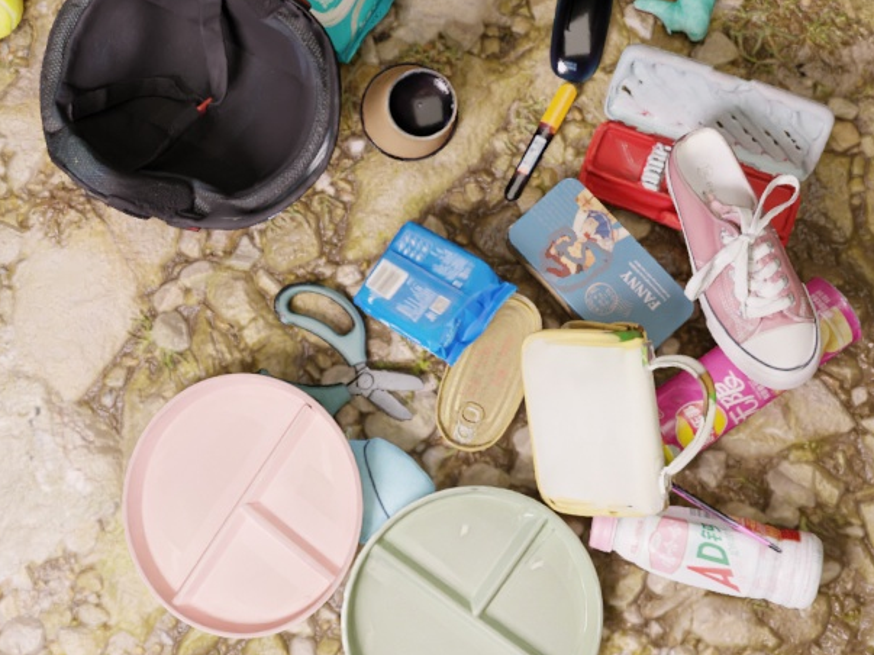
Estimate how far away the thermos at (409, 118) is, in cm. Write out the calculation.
Opposite edges: (359, 112), (459, 112)
Actual size across the view ≈ 8.9 cm
Size in the image = 459 − 359 = 100 px
Focal length ≈ 1330 px
Depth = focal length × actual size ÷ size in the image = 1330 × 8.9 ÷ 100 = 118.4 cm
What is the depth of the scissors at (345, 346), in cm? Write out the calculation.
Opposite edges: (286, 286), (405, 419)
Actual size across the view ≈ 16.4 cm
Size in the image = √((405 − 286)² + (419 − 286)²) = 178 px
Depth = focal length × actual size ÷ size in the image = 1330 × 16.4 ÷ 178 = 122.5 cm
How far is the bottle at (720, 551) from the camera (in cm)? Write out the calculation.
Opposite edges: (591, 526), (821, 575)
Actual size across the view ≈ 20.7 cm
Size in the image = √((821 − 591)² + (575 − 526)²) = 235 px
Depth = focal length × actual size ÷ size in the image = 1330 × 20.7 ÷ 235 = 117.2 cm
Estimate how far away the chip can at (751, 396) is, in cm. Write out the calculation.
Opposite edges: (661, 439), (851, 305)
Actual size across the view ≈ 20.7 cm
Size in the image = √((851 − 661)² + (439 − 305)²) = 232 px
Depth = focal length × actual size ÷ size in the image = 1330 × 20.7 ÷ 232 = 118.7 cm
